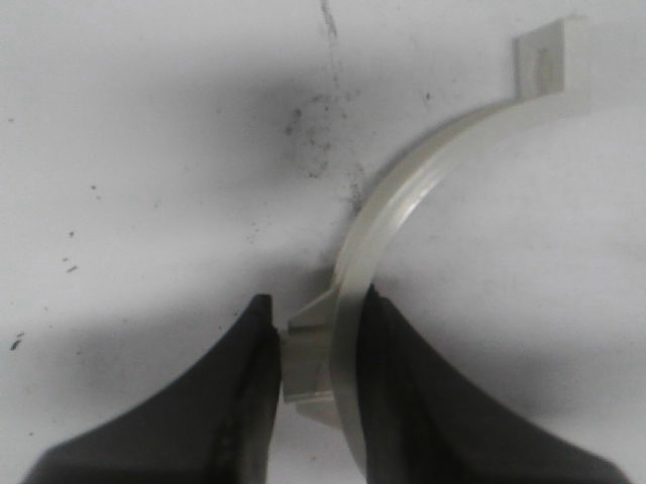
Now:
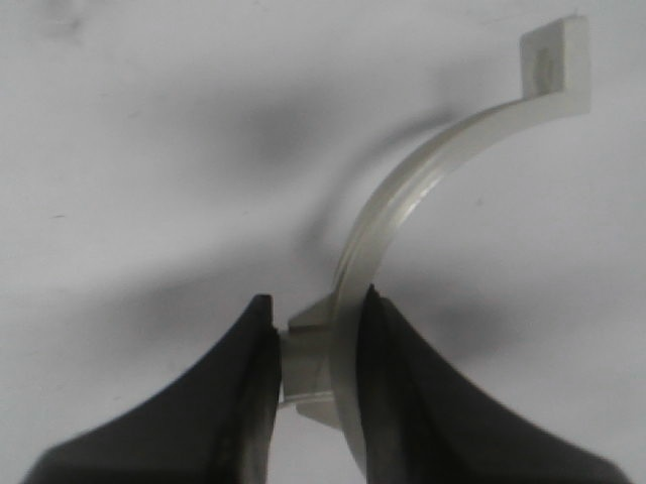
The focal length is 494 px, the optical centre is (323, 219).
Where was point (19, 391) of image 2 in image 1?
[598, 352]
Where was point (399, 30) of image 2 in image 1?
out of view
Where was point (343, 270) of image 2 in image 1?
moved
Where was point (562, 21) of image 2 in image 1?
moved
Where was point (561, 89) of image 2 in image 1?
moved
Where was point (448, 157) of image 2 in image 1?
moved
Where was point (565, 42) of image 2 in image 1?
moved
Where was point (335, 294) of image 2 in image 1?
moved
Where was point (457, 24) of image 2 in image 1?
out of view
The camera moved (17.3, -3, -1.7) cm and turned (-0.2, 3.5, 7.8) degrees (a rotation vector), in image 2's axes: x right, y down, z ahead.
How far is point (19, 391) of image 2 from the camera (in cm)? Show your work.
In image 1: (598, 352)
Lens distortion: small
Without the rotation = (598, 352) rotated by (0.2, -3.5, -7.8) degrees = (574, 311)
Shift in x = 574 - 19 = 555 px
Pixels from centre = 574 - 323 = 251 px
Depth = (focal length * move right - pixels from centre * move ahead) / shift = (494 * 17.3 - 251 * (-1.7)) / 555 = (8546.2 - (-426.7)) / 555 = 8972.9 / 555 = 16.2 cm
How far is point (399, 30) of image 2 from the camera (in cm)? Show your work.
In image 1: out of view, so can't triangulate
Estimated depth ≈ 16.7 cm
